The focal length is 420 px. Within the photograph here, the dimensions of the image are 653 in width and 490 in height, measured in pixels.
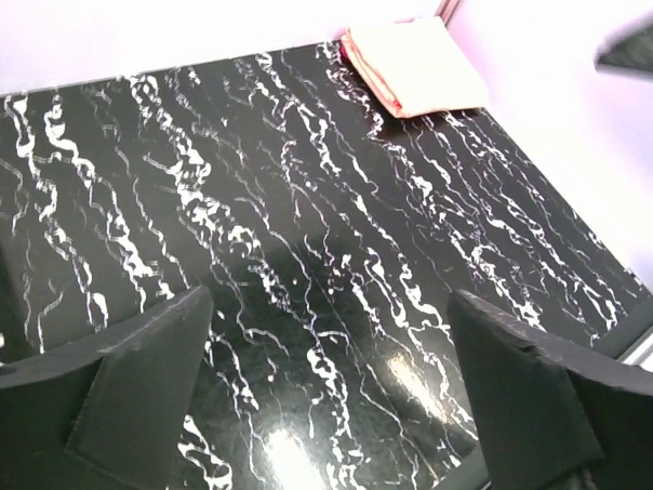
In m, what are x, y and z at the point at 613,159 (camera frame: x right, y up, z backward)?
(0.511, 0.152, -0.733)

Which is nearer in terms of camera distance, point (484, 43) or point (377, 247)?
point (377, 247)

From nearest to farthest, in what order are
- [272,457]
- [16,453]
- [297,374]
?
1. [16,453]
2. [272,457]
3. [297,374]

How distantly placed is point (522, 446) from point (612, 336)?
687mm

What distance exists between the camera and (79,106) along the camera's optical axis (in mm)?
597

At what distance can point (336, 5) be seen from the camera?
0.752 meters

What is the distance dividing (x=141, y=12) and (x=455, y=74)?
1.803 feet

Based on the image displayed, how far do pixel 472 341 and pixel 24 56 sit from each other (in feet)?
2.182

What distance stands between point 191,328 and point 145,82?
631 mm

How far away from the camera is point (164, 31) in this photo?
62.3 centimetres

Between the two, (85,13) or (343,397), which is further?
(85,13)

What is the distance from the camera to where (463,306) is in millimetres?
138

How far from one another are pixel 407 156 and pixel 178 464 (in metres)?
0.553

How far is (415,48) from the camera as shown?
799 mm

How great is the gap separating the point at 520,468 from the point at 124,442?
0.289ft

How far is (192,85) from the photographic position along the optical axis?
2.198 feet

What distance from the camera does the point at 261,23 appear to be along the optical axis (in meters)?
0.698

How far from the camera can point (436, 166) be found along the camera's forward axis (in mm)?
722

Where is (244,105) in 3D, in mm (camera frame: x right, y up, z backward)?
(-131, 224, -678)

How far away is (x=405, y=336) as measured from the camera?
1.808ft

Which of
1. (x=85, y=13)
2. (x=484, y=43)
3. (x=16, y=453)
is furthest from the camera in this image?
(x=484, y=43)

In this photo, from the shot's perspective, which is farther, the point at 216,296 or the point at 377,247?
the point at 377,247

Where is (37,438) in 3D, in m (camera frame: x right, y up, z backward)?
(-0.045, -0.030, -0.065)
